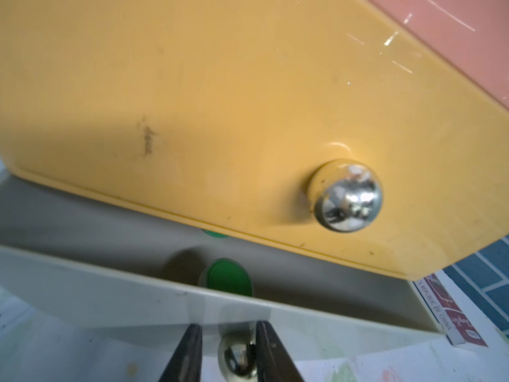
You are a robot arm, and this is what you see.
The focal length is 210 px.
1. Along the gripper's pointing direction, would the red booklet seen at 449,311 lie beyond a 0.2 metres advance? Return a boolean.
False
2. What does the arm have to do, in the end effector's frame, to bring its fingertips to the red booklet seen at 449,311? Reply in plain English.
Move 0.301 metres right, 0.163 metres down and 0.136 metres forward.
